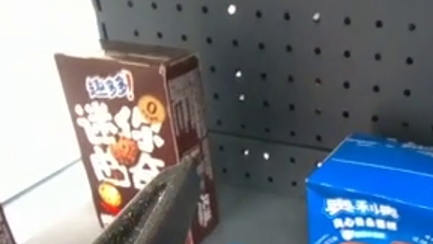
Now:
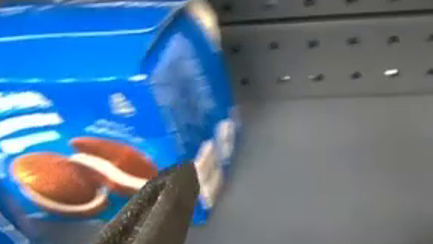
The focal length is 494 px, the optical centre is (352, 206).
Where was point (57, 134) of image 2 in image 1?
[385, 236]
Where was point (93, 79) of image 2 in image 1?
out of view
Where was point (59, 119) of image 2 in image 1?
[395, 227]
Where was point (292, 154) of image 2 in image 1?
out of view
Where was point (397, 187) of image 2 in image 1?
out of view
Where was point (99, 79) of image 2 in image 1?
out of view
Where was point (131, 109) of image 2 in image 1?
out of view
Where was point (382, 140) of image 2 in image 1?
out of view
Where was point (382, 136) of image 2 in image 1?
out of view
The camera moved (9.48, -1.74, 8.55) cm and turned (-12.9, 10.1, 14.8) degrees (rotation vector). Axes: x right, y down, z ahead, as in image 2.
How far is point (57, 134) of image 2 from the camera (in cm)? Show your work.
Match in image 1: (385, 236)
Lens distortion: too large to triangulate
Depth by eye: about 21.6 cm
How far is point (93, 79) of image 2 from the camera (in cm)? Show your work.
Match in image 1: out of view, so can't triangulate
Depth by eye: about 19.1 cm
